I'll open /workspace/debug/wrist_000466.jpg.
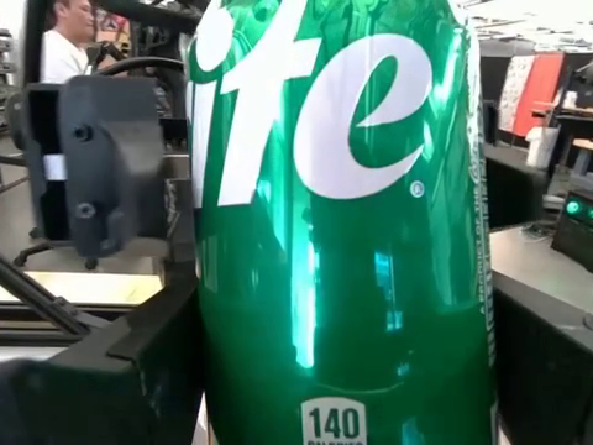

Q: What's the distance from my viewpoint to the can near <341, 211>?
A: Its depth is about 70 millimeters.
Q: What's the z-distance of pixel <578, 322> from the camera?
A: Its depth is about 75 millimeters.
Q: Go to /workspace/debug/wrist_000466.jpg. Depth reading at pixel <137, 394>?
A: Around 68 millimeters.
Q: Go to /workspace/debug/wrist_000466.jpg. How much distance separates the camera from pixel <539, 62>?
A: Roughly 4670 millimeters from the viewpoint.
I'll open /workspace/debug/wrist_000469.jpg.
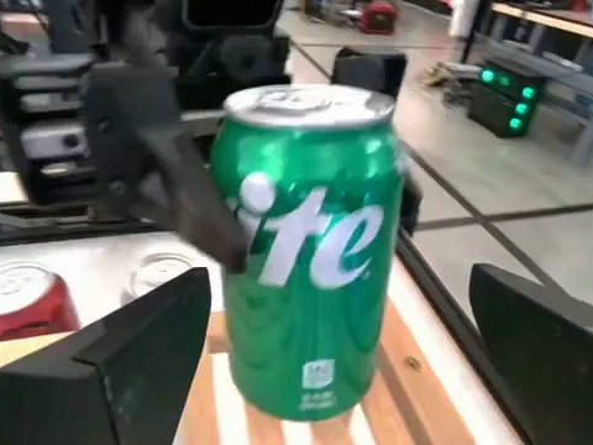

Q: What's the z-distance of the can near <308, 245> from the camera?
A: Around 117 millimeters.
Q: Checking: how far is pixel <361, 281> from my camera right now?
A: It's roughly 127 millimeters from the lens.
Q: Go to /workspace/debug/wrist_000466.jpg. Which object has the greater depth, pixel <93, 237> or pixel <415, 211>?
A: Pixel <93, 237>, by depth.
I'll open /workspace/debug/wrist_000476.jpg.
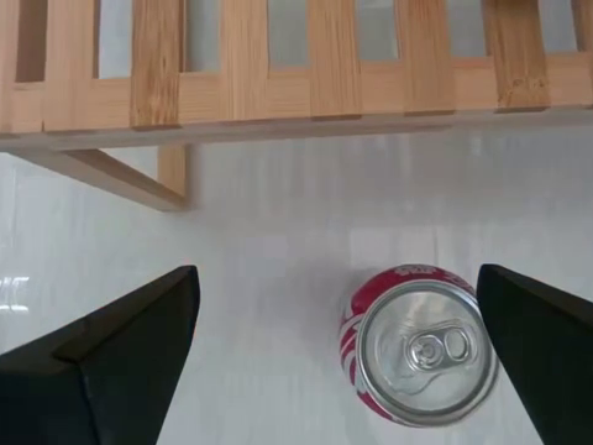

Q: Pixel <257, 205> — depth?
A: Looks like 285 millimeters.
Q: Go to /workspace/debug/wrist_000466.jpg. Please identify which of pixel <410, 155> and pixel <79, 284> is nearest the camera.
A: The closer one is pixel <410, 155>.
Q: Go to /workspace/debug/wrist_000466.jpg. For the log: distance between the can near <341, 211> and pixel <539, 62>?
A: 5750 millimeters or so.
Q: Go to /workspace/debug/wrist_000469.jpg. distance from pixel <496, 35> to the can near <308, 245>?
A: Roughly 4390 millimeters.
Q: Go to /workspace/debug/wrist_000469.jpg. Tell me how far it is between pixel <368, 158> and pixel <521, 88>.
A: approx 3518 millimeters
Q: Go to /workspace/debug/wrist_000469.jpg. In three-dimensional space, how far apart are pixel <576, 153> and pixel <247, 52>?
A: That's roughly 3511 millimeters.
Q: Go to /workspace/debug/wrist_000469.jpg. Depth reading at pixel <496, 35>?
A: Roughly 3683 millimeters.
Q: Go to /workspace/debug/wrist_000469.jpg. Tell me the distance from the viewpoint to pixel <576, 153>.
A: Depth: 2944 millimeters.
